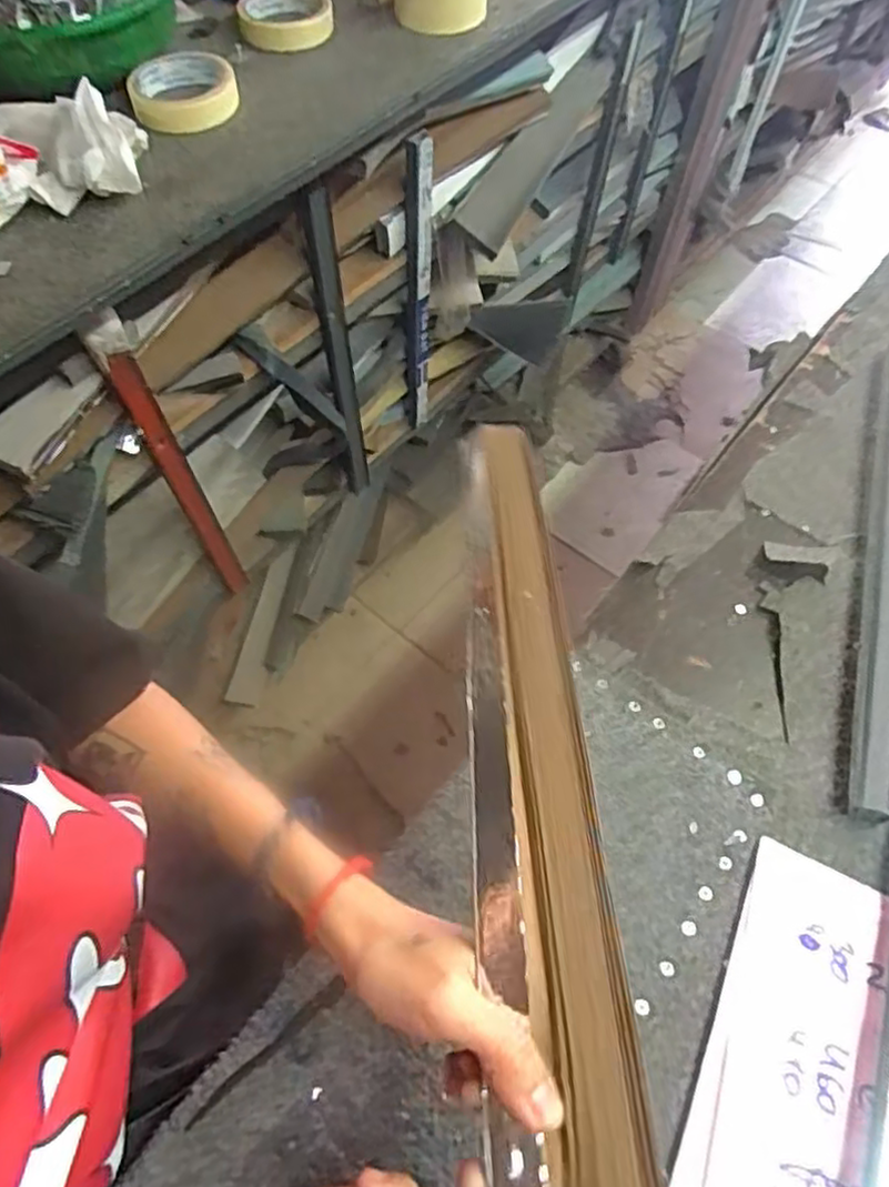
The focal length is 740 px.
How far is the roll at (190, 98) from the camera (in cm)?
65.2
